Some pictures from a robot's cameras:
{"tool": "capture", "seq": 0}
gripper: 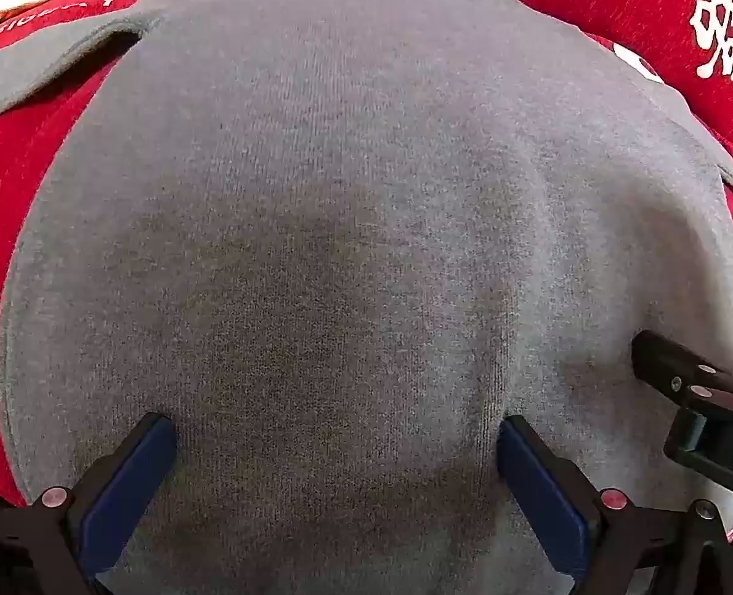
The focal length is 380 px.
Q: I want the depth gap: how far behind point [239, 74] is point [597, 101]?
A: 4.6 centimeters
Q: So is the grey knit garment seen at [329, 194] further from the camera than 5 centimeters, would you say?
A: yes
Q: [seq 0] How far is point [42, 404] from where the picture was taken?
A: 8.9 centimeters
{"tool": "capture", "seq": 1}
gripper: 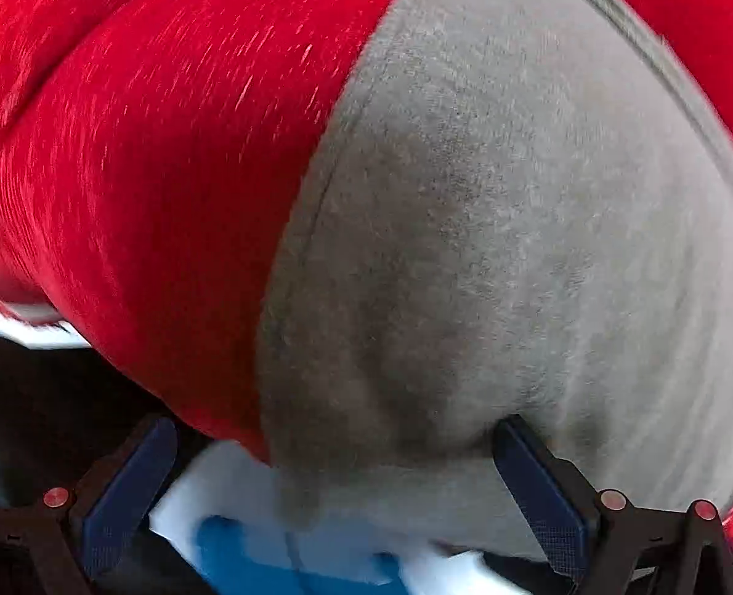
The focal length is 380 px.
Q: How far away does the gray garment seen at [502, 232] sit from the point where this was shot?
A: 9.0 centimeters
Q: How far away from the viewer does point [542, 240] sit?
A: 9.2 centimeters
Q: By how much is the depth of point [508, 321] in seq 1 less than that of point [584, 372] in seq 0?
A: 2.2 centimeters
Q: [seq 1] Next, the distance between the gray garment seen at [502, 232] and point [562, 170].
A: 2.6 centimeters
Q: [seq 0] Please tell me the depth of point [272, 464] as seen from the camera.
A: 9.6 centimeters
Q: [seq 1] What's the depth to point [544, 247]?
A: 9.2 centimeters
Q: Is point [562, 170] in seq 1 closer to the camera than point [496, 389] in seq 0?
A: yes
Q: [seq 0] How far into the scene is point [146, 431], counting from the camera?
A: 8.5 centimeters
